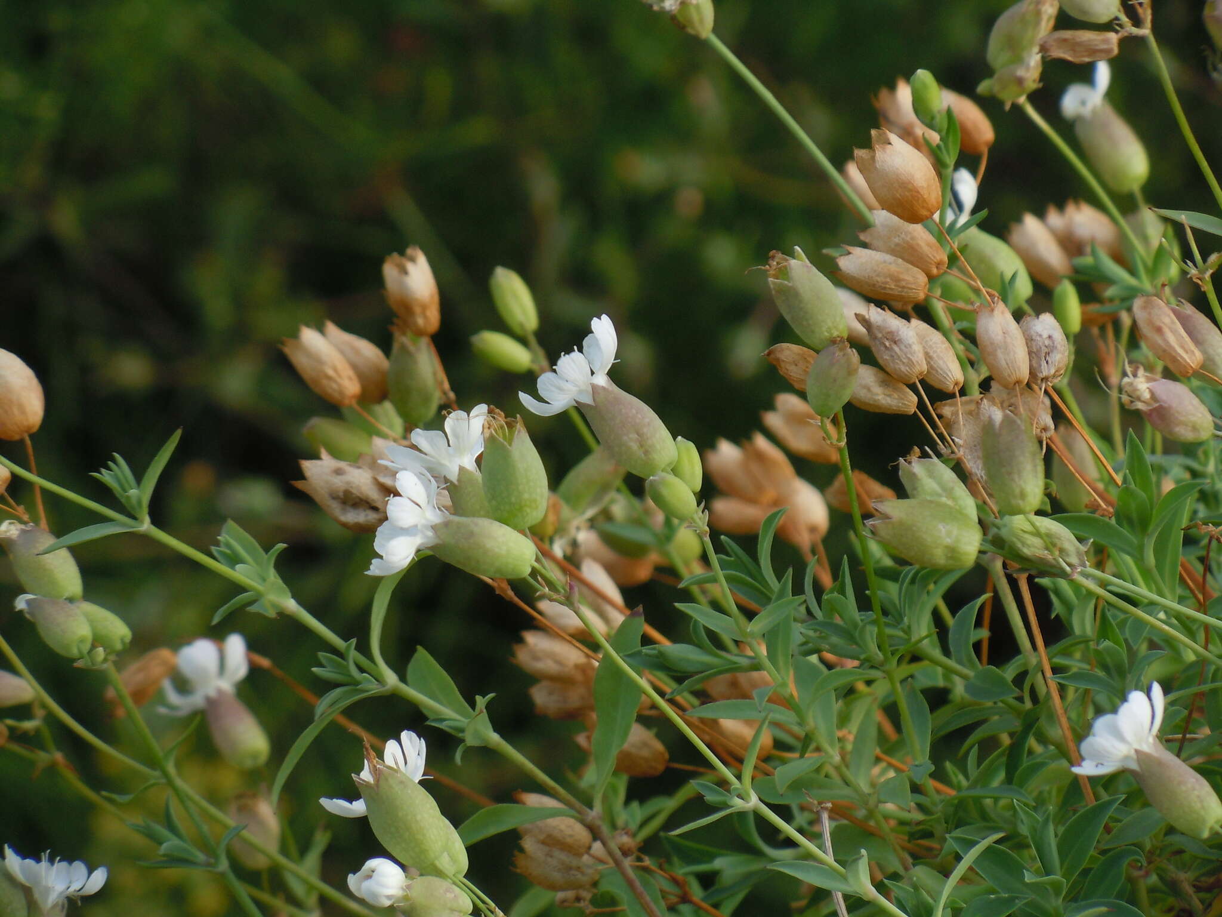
I'm wondering how far the brown dried seed capsule at (900, 177) is from the white flower at (390, 759). Round it. Answer in a sentence.

The distance separating the white flower at (390, 759) and the brown dried seed capsule at (900, 177) is roughly 10 cm.

how far between the green stem at (793, 129) and the green seed pod at (413, 823)
Round it. Answer in a sentence.

In the real scene, the green stem at (793, 129) and the green seed pod at (413, 823) are separated by 12 cm, point to point.

Give your best guess for how wide the brown dried seed capsule at (900, 177) is. Round it. Answer in a sentence.

Measured across, the brown dried seed capsule at (900, 177) comes to 1 cm.

From where this photo was taken, how far away is the green leaf at (615, 702)? Round it. Answer in a sentence.

Measured from the camera, the green leaf at (615, 702) is 25 cm away.

How wide do my fingers need to spread to hold the papery seed pod at (926, 533)? Round it. Answer in a sentence.

In reality, the papery seed pod at (926, 533) is 1 cm wide.

How much distance separates the camera from the green seed pod at (413, 823)? Round it. Answer in a sentence.

The green seed pod at (413, 823) has a depth from the camera of 22 cm.

Hey, which is nearer the camera, the green stem at (793, 129) or the papery seed pod at (926, 533)? Answer in a sentence.

Comparing how far the green stem at (793, 129) and the papery seed pod at (926, 533) are from the camera, the nearer is the papery seed pod.

The green leaf at (615, 702): how long? Round it. Answer in a sentence.

Judging from the image, the green leaf at (615, 702) is about 3 cm long.

